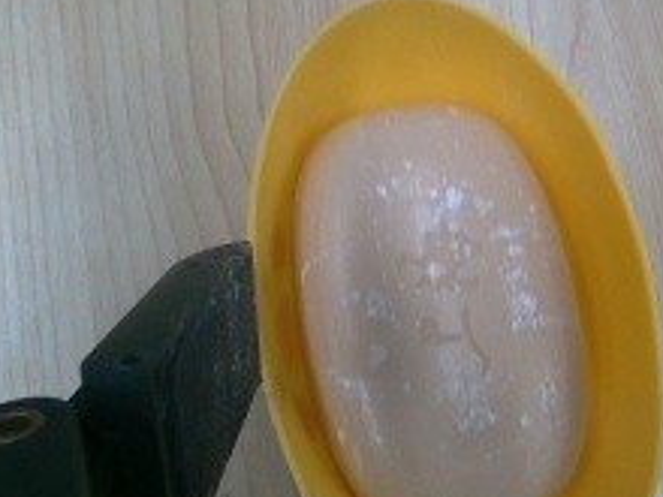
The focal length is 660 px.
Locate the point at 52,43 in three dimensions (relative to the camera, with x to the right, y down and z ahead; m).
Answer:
(-0.080, -0.060, 0.202)

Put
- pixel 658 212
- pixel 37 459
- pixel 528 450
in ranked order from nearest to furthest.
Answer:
pixel 37 459 < pixel 528 450 < pixel 658 212

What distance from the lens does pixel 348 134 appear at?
0.439 feet

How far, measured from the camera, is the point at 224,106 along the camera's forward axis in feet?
0.632

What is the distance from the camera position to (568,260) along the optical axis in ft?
0.430

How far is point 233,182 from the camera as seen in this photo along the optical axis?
7.41 inches

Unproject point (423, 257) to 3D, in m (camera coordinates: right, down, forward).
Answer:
(0.018, 0.002, 0.126)

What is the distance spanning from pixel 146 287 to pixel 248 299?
3.73 inches

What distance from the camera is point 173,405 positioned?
2.80 inches

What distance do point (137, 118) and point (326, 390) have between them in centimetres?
10.9

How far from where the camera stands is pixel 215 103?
193mm

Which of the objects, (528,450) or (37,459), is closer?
(37,459)

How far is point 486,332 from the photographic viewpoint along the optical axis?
12.3 cm

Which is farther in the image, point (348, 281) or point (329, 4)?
point (329, 4)

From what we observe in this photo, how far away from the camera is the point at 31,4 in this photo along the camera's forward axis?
0.205 meters

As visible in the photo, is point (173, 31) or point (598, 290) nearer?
point (598, 290)

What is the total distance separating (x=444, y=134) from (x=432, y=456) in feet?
0.208

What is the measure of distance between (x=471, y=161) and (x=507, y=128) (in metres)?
0.013

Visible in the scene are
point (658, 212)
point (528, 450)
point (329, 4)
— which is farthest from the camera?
point (329, 4)

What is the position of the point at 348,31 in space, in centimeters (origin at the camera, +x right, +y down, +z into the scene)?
(0.4, -4.2, 12.7)

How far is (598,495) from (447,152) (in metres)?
0.073

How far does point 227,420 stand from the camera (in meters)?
0.088

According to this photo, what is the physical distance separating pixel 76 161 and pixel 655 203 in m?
0.162
